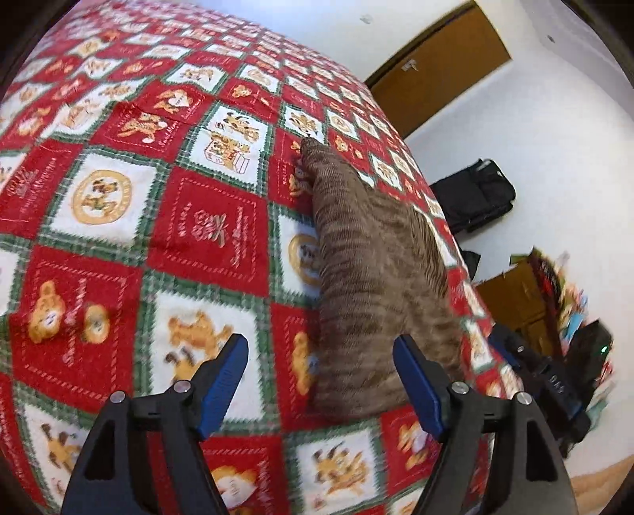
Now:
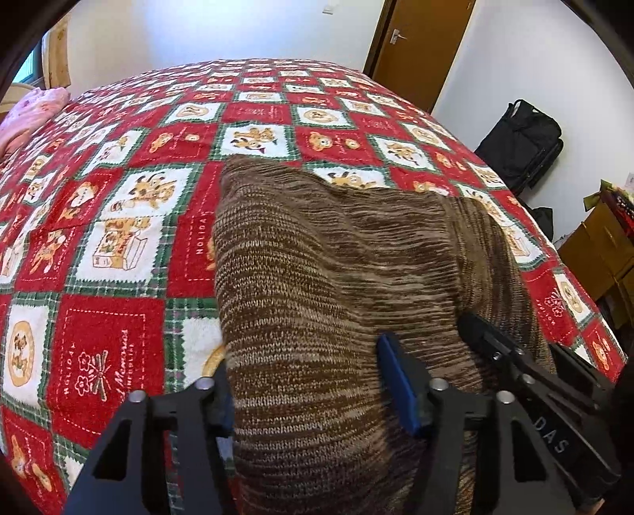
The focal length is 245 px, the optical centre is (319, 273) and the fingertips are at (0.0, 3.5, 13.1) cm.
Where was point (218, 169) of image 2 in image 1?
[286, 136]
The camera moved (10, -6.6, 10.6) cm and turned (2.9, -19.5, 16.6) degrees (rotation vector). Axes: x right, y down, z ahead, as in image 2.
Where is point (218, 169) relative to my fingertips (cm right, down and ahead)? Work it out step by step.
Same point in image 1: (286, 136)
Lens distortion: large, but it mostly cancels out here
With the camera's turn undone = (286, 136) rotated by (-2.9, 19.5, -16.6) degrees = (334, 156)
Disparity in x = 334 - 218 = 116 px
Pixels from centre = 334 - 319 = 15 px
Depth = (focal length * move right - pixels from centre * move ahead) / disparity = (245 * 10 - 15 * 10.6) / 116 = (2450 - 159) / 116 = 2291 / 116 = 19.8 cm
Right of the camera ≈ -9.3 cm
Down from the camera ≈ -9.5 cm
Offset = (right, down, depth) - fingertips = (-9.3, -9.5, 19.8) - (0.0, 3.5, 13.1) = (-9.3, -13.0, 6.7) cm
If I closed now, would that point be between the fingertips? no
